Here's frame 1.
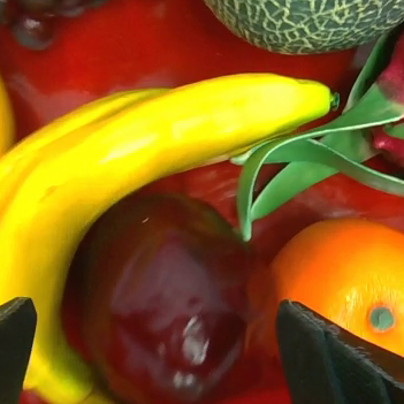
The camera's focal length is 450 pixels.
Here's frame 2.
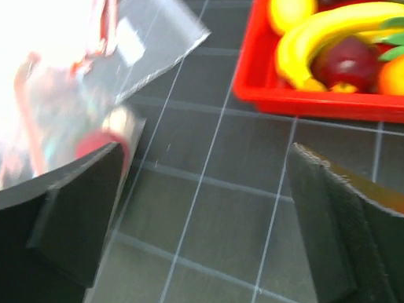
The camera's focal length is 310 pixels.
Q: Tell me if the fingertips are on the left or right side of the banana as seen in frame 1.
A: Right
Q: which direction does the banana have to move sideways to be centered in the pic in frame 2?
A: Left
